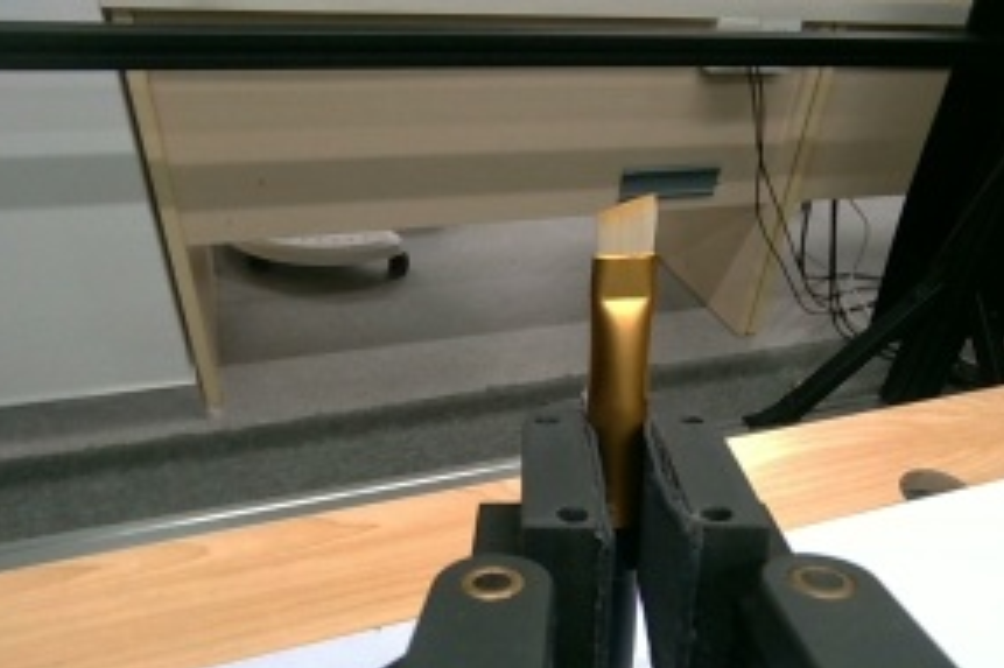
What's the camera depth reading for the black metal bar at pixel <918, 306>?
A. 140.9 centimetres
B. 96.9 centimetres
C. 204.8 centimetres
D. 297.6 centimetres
A
